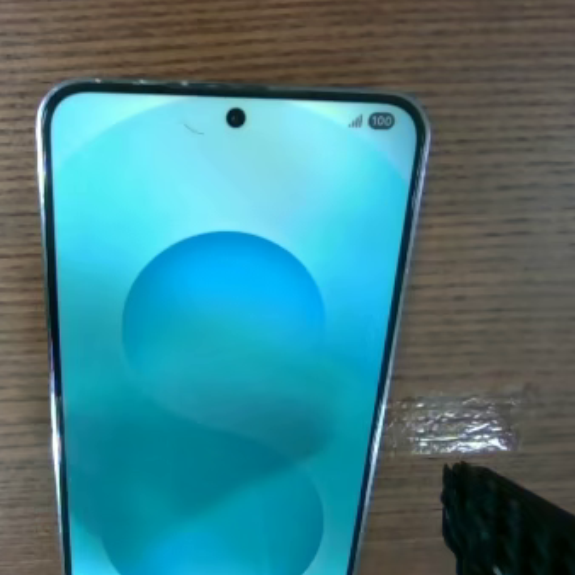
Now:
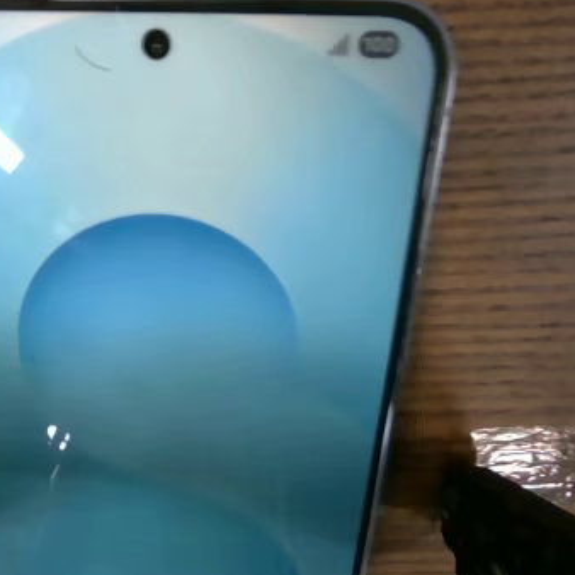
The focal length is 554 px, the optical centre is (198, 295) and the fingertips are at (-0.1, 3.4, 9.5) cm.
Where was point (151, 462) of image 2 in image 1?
[214, 416]
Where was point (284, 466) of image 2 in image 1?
[312, 418]
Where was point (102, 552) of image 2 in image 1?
[173, 489]
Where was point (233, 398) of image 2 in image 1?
[277, 367]
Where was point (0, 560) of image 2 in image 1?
[91, 498]
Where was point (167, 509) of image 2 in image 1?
[224, 453]
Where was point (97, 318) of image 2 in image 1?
[183, 307]
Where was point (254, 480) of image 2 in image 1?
[288, 428]
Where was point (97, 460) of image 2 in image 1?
[174, 413]
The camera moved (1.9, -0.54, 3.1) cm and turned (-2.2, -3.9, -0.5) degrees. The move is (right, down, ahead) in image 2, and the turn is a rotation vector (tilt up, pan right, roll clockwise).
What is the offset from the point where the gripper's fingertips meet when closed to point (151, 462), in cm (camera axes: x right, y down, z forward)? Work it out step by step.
In image 1: (214, 416)
Lens distortion: small
Corrected for the turn = (214, 416) rotated by (2.2, 3.9, 0.5) degrees = (251, 395)
Shift in x = 251 - 151 = 100 px
Pixels from centre = 251 - 198 = 53 px
Depth = (focal length * move right - pixels from centre * move ahead) / shift = (554 * 1.9 - 53 * 3.1) / 100 = (1052.6 - 164.3) / 100 = 888.3 / 100 = 8.9 cm
Right of the camera = (x - centre x) * depth / focal length = (151 - 198) * 8.9 / 554 = -0.8 cm
Down from the camera = (y - centre y) * depth / focal length = (462 - 295) * 8.9 / 554 = 2.7 cm
From the fingertips = (right, down, depth) - fingertips = (-0.8, 2.7, 8.9) - (-0.1, 3.4, 9.5) = (-0.7, -0.7, -0.6) cm
Between the fingers? yes
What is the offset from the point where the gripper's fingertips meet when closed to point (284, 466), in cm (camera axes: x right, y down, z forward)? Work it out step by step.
In image 1: (312, 418)
Lens distortion: small
Corrected for the turn = (312, 418) rotated by (2.2, 3.9, 0.5) degrees = (350, 399)
Shift in y = 399 - 466 = -67 px
Pixels from centre = 399 - 295 = 104 px
Depth = (focal length * move down - pixels from centre * move ahead) / shift = (554 * (-0.54) - 104 * 3.1) / (-67) = (-299.16 - 322.4) / (-67) = -621.56 / (-67) = 9.3 cm
Right of the camera = (x - centre x) * depth / focal length = (284 - 198) * 9.3 / 554 = 1.4 cm
Down from the camera = (y - centre y) * depth / focal length = (466 - 295) * 9.3 / 554 = 2.9 cm
From the fingertips = (right, down, depth) - fingertips = (1.4, 2.9, 9.3) - (-0.1, 3.4, 9.5) = (1.5, -0.5, -0.2) cm
Between the fingers? yes
